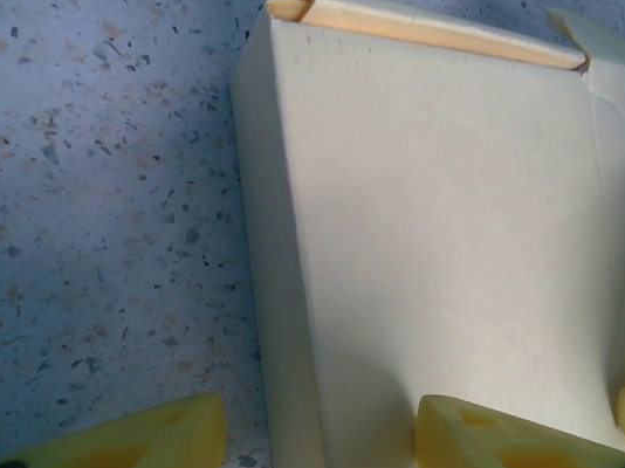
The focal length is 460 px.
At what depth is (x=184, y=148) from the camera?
11.6cm

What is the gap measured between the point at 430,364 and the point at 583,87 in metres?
0.10

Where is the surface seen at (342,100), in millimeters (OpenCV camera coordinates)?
(6, -28, 98)

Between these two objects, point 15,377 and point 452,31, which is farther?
point 452,31

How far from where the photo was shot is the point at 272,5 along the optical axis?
9.2 centimetres

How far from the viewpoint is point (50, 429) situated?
0.09 meters

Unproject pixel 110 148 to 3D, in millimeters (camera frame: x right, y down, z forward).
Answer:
(-47, -20, 107)

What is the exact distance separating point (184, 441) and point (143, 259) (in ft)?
0.16

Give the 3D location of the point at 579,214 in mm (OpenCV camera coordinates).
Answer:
(78, -6, 132)

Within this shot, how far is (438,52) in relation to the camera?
114mm

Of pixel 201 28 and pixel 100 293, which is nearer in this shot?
pixel 100 293

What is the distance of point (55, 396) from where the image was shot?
94 mm

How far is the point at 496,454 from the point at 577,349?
74 mm

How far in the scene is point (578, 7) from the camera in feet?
0.76

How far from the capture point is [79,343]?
98 millimetres

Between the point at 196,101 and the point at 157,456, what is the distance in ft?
0.28

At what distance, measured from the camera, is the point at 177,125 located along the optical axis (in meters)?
0.12

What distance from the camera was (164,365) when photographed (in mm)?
106

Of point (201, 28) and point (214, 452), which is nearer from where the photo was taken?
point (214, 452)

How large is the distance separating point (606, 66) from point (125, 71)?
0.473 feet
